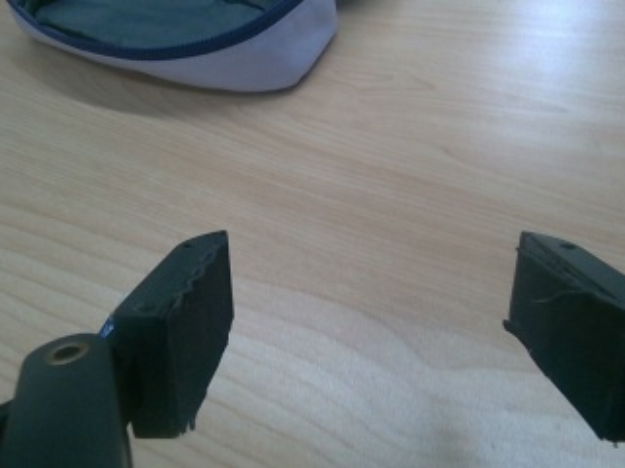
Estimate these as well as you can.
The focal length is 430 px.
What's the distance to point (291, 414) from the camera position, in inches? Looks like 5.6 in.
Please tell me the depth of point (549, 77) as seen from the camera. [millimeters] Depth: 239 mm.
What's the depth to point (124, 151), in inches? Estimated at 9.1 in.
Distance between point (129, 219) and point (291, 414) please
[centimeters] I'd say 11.8 cm.
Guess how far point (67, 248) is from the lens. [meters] It's 0.194 m away.
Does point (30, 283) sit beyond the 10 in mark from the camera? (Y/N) N
